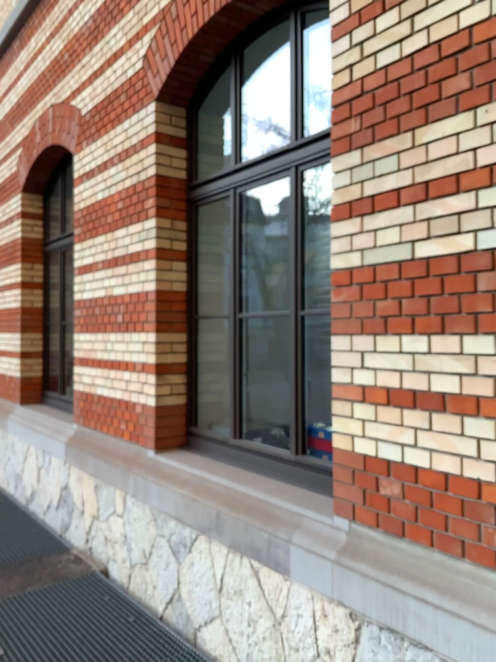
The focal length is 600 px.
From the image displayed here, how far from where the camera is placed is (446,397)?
2.16 m

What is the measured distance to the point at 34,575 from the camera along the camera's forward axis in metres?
4.18

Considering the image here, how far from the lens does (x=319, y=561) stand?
255 centimetres

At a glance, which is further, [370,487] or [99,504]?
[99,504]

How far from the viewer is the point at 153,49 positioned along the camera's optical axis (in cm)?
411

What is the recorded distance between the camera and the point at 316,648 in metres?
2.55

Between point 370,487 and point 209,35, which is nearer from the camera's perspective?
point 370,487

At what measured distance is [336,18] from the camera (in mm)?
2605

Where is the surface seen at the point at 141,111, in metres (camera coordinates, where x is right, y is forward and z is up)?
(-0.77, 4.31, 1.59)

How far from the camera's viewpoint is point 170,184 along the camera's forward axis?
4.11 metres

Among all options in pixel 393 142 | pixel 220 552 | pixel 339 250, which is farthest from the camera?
pixel 220 552

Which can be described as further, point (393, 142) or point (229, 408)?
point (229, 408)

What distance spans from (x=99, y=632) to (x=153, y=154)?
3.01 meters

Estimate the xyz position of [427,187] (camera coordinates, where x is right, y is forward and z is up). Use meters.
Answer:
(0.66, 2.21, 0.53)

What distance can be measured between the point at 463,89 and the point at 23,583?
392 centimetres

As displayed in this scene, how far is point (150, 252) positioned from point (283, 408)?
1.56 metres

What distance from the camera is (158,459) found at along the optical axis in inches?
154

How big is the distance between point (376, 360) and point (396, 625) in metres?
0.98

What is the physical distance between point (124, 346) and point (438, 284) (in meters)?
2.78

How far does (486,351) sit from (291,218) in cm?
150

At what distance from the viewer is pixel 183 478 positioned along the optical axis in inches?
141

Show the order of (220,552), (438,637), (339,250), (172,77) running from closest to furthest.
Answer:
(438,637), (339,250), (220,552), (172,77)

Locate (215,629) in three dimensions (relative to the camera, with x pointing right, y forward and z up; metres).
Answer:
(-0.17, 3.21, -1.57)
